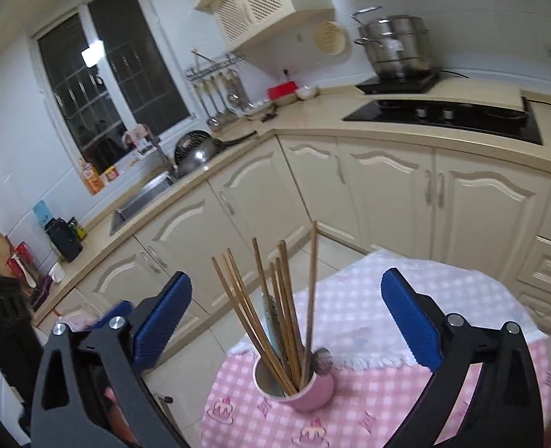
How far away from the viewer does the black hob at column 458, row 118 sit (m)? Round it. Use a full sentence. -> From where the picture was taken, the black hob at column 458, row 118 is about 0.53 meters away.
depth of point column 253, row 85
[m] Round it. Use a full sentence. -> Along the camera's viewing axis, point column 253, row 85 is 1.57 meters out.
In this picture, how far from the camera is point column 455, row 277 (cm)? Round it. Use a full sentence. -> Looking through the camera, point column 455, row 277 is about 32 centimeters away.
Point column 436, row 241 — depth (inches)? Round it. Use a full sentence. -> Point column 436, row 241 has a depth from the camera of 31 inches.
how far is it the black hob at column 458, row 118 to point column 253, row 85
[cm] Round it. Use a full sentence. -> From the black hob at column 458, row 118 to point column 253, row 85 it is 147 centimeters.
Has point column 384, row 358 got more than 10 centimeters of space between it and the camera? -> Yes
